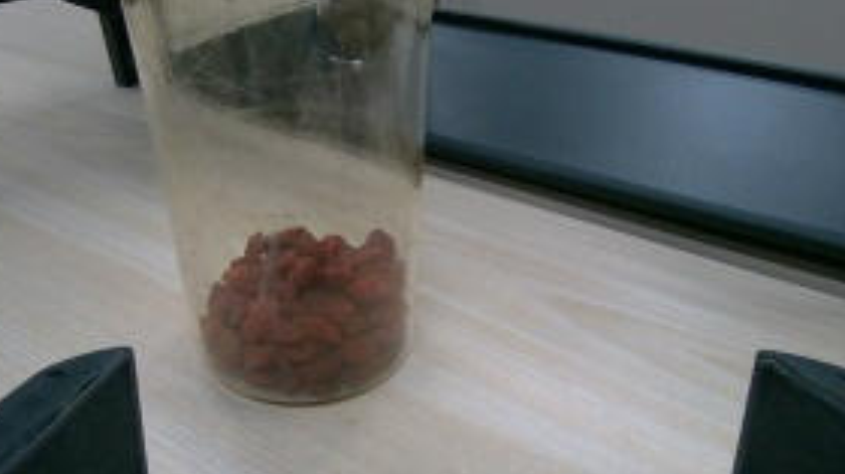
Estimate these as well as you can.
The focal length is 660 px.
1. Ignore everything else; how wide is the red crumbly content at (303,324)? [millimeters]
52 millimeters or so.
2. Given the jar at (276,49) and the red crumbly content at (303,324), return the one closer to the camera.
The jar, by the look of it.
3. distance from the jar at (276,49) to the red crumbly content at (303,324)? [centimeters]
Looks like 6.4 centimeters.
